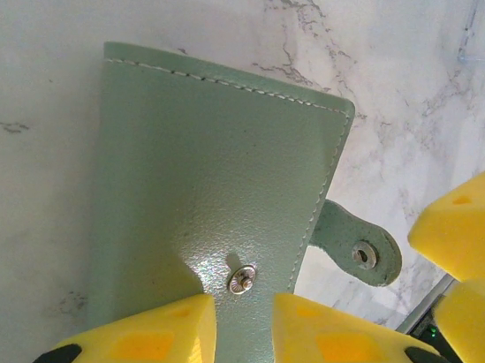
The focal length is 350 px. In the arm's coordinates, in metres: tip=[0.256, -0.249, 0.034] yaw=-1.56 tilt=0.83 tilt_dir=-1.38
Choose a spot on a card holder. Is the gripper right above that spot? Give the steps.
Card holder: at (214, 170)
Going straight down, the gripper lands at: (240, 309)
Offset right in the picture: about -0.009 m
Offset up in the picture: about 0.041 m
Picture right, in the arm's axes = (cos(yaw), sin(yaw)) = (cos(-1.56), sin(-1.56)) = (0.011, -1.000)
Picture up, in the arm's axes = (-sin(yaw), cos(yaw)) = (1.000, 0.011)
Move = offset right * picture right + offset up * picture up = -0.009 * (0.011, -1.000) + 0.041 * (1.000, 0.011) = (0.041, 0.009) m
New position = tip + move = (0.256, -0.249) + (0.041, 0.009) = (0.297, -0.240) m
Length of the move = sqrt(0.041^2 + 0.009^2) = 0.042 m
Lined up (within 0.02 m)? 0.042 >= 0.02, so no
